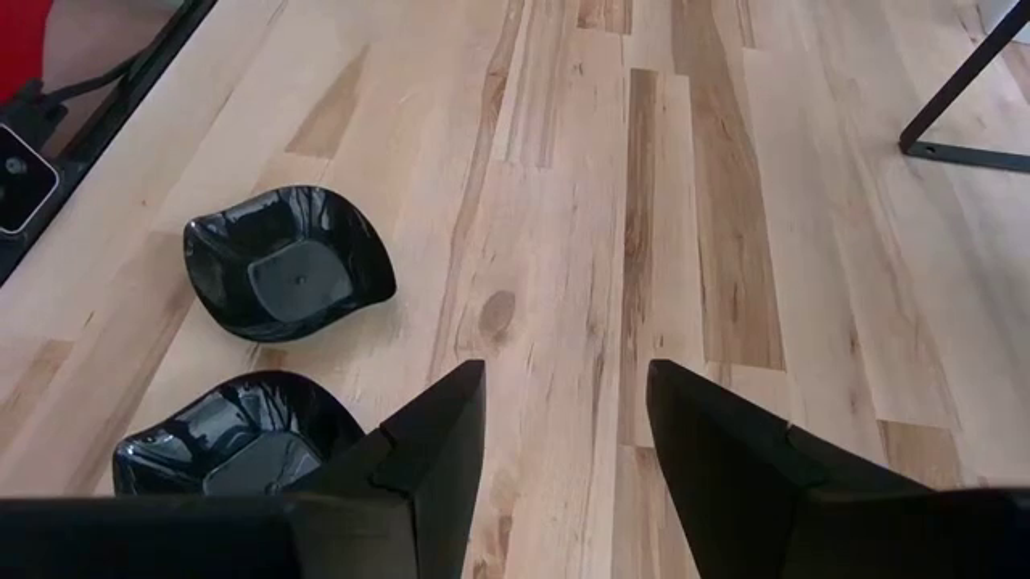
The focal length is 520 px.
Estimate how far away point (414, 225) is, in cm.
30.1
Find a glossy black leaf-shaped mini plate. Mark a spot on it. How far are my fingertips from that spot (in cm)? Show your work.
Where the fingertips would meet: pixel (575, 378), depth: about 10.9 cm
Glossy black leaf-shaped mini plate: pixel (287, 259), depth: about 27.9 cm
Ahead = object depth - fingertip depth = 27.9 - 10.9 = 17.0 cm
Right of the fingertips: about -13.8 cm
Down from the fingertips: about -3.4 cm
Straight-line distance = sqrt(ahead^2 + right^2 + down^2) = sqrt(17.0^2 + (-13.8)^2 + (-3.4)^2) = 22.2 cm
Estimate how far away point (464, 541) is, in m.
0.09
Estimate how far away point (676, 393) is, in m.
0.09
